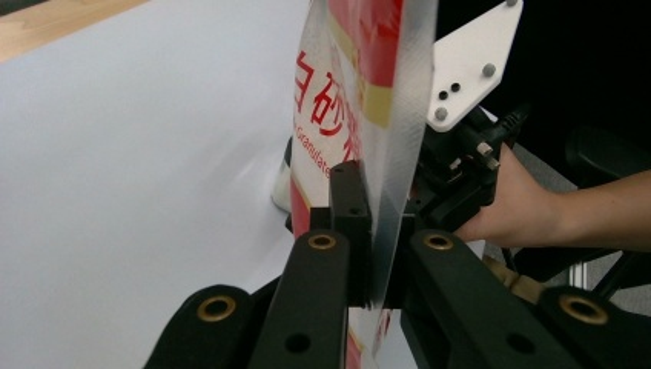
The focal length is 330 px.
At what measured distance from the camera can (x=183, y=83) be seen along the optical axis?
14.35 inches

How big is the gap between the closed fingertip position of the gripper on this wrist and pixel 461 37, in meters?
0.127

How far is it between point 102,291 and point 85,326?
0.024m

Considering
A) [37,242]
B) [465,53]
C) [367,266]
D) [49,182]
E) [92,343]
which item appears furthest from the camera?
[49,182]

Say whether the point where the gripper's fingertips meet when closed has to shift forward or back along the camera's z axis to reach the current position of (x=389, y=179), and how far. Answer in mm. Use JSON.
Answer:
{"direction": "back", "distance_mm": 34}

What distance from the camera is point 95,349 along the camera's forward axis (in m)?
0.224

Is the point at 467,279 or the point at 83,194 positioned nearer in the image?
the point at 467,279

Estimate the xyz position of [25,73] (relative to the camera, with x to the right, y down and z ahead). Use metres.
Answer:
(-0.284, -0.106, 0.313)

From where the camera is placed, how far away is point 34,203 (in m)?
0.258

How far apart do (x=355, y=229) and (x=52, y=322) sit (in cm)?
25.2

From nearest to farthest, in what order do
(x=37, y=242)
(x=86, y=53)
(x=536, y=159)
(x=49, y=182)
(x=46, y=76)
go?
(x=37, y=242) → (x=49, y=182) → (x=46, y=76) → (x=86, y=53) → (x=536, y=159)

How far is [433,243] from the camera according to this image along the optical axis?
0.077m

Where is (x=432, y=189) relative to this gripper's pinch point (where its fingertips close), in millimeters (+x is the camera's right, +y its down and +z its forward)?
(55, 1, 93)

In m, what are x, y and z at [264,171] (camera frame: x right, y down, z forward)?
(-0.062, -0.014, 0.341)

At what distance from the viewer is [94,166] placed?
0.288 m

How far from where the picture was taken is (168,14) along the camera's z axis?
0.411 metres

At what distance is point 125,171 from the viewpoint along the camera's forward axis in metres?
0.294

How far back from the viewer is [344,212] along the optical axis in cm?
8.6

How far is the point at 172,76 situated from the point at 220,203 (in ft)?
0.542

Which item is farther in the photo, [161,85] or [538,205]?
[161,85]

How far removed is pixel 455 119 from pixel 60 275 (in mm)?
286

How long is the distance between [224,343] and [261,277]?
0.242 meters

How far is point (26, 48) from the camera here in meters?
0.344

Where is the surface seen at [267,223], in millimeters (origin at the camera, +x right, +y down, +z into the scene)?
(-54, 36, 312)

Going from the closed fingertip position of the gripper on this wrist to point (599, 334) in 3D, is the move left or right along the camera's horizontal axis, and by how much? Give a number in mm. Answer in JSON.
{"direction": "right", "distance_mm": 35}

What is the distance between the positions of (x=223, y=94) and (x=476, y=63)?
0.281 meters

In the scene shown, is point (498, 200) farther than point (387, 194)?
Yes
